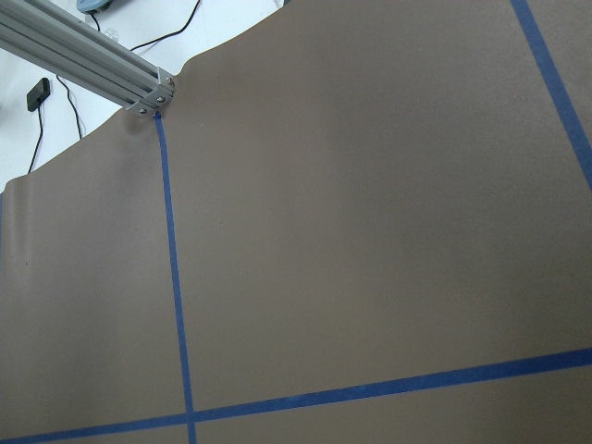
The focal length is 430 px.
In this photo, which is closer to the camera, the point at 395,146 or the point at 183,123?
the point at 395,146

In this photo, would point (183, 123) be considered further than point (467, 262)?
Yes

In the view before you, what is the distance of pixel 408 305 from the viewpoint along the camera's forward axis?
0.338 metres

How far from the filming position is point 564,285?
0.939 ft

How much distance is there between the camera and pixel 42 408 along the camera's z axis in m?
0.565

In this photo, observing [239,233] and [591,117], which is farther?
[239,233]

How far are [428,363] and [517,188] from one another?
14.6 cm

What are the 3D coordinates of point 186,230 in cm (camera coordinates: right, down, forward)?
(-12.5, 1.2, 48.4)

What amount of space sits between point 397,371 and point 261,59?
34.7cm

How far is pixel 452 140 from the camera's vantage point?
0.344 m

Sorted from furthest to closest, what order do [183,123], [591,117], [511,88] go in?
[183,123], [511,88], [591,117]

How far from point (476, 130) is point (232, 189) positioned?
9.72 inches

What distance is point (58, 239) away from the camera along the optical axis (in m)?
0.617

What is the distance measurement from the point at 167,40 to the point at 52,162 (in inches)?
11.29

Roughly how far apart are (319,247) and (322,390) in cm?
12.3

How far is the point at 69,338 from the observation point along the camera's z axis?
56.1 cm

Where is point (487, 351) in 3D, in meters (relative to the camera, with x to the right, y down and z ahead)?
(0.136, 0.093, 0.303)

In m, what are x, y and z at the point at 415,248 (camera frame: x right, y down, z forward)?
(0.096, 0.022, 0.344)

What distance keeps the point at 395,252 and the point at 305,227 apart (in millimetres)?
91

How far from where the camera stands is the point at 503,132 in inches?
12.79

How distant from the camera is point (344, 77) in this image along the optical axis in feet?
1.346

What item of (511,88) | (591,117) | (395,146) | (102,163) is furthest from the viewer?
(102,163)

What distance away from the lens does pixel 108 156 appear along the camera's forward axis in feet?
1.932
